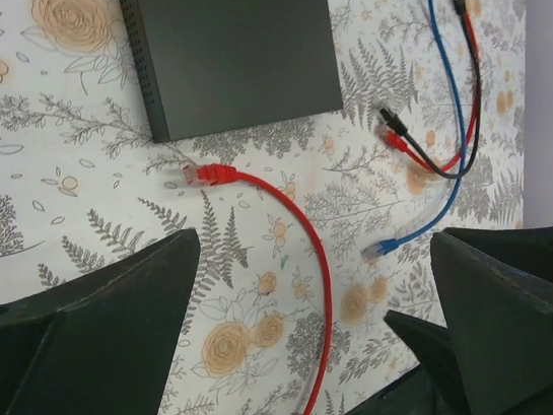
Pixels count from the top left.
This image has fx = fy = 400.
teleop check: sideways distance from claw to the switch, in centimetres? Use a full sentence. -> To line the gripper up with the switch, it needs to move 5.2 centimeters to the left.
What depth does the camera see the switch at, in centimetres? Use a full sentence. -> The distance from the camera to the switch is 26.4 centimeters.
